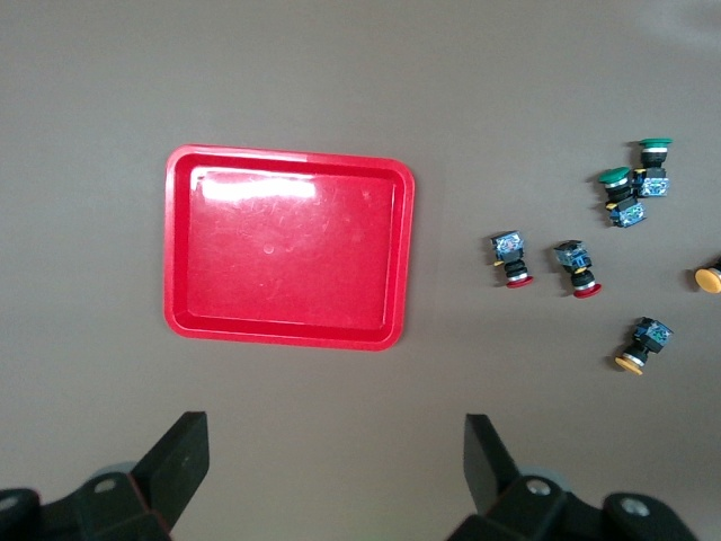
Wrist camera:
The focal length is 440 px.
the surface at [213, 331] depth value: 0.612 m.
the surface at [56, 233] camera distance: 0.616 m.
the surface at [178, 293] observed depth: 0.615 m.
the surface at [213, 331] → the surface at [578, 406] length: 0.557 m.
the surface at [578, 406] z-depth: 0.667 m.
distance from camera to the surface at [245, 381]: 0.651 m.
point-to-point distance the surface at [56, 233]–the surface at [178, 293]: 0.195 m.
